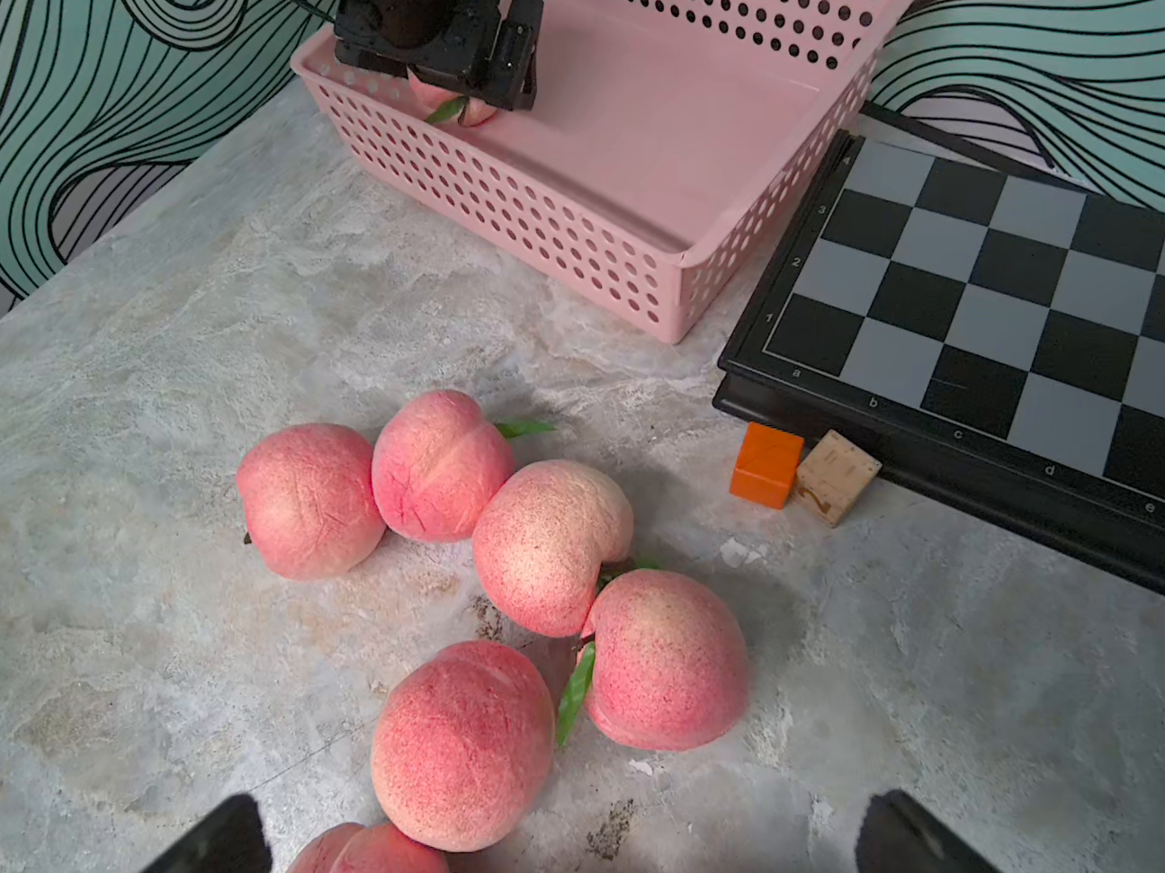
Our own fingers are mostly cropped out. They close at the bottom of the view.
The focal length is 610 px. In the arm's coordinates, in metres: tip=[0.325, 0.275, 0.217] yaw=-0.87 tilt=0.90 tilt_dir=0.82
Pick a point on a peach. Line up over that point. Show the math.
Peach: at (461, 761)
Going straight down, the gripper lands at: (619, 794)
Offset right in the image ≈ -0.056 m
Offset up in the image ≈ 0.011 m
Image right, in the arm's axes = (cos(yaw), sin(yaw)) = (cos(-0.87), sin(-0.87)) = (0.645, -0.764)
Image up, in the arm's axes = (-sin(yaw), cos(yaw)) = (0.764, 0.645)
Move = offset right × image right + offset up × image up = -0.056 × (0.645, -0.764) + 0.011 × (0.764, 0.645) = (-0.028, 0.050) m
Target = tip + move = (0.325, 0.275) + (-0.028, 0.050) = (0.297, 0.325) m
Length of the move = √((-0.028)² + 0.050²) = 0.057 m
Lined up already (within 0.02 m)? 0.057 ≥ 0.02, so no
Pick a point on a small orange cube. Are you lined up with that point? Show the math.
Small orange cube: at (766, 461)
Going straight down, the gripper lands at: (619, 794)
Offset right in the image ≈ 0.081 m
Offset up in the image ≈ 0.145 m
Image right, in the arm's axes = (cos(yaw), sin(yaw)) = (cos(-0.87), sin(-0.87)) = (0.645, -0.764)
Image up, in the arm's axes = (-sin(yaw), cos(yaw)) = (0.764, 0.645)
Move = offset right × image right + offset up × image up = 0.081 × (0.645, -0.764) + 0.145 × (0.764, 0.645) = (0.163, 0.032) m
Target = tip + move = (0.325, 0.275) + (0.163, 0.032) = (0.488, 0.307) m
Length of the move = √(0.163² + 0.032²) = 0.166 m
Lined up (within 0.02 m)? 0.166 ≥ 0.02, so no
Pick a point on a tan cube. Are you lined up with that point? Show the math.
Tan cube: at (838, 469)
Going straight down, the gripper lands at: (619, 794)
Offset right in the image ≈ 0.115 m
Offset up in the image ≈ 0.139 m
Image right, in the arm's axes = (cos(yaw), sin(yaw)) = (cos(-0.87), sin(-0.87)) = (0.645, -0.764)
Image up, in the arm's axes = (-sin(yaw), cos(yaw)) = (0.764, 0.645)
Move = offset right × image right + offset up × image up = 0.115 × (0.645, -0.764) + 0.139 × (0.764, 0.645) = (0.180, 0.002) m
Target = tip + move = (0.325, 0.275) + (0.180, 0.002) = (0.505, 0.277) m
Length of the move = √(0.180² + 0.002²) = 0.180 m
Lined up (within 0.02 m)? 0.180 ≥ 0.02, so no
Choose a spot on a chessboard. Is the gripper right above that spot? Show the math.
Chessboard: at (1126, 376)
Going straight down, the gripper lands at: (619, 794)
Offset right in the image ≈ 0.249 m
Offset up in the image ≈ 0.172 m
Image right, in the arm's axes = (cos(yaw), sin(yaw)) = (cos(-0.87), sin(-0.87)) = (0.645, -0.764)
Image up, in the arm's axes = (-sin(yaw), cos(yaw)) = (0.764, 0.645)
Move = offset right × image right + offset up × image up = 0.249 × (0.645, -0.764) + 0.172 × (0.764, 0.645) = (0.292, -0.079) m
Target = tip + move = (0.325, 0.275) + (0.292, -0.079) = (0.617, 0.196) m
Length of the move = √(0.292² + (-0.079)²) = 0.302 m
Lined up (within 0.02 m)? 0.302 ≥ 0.02, so no
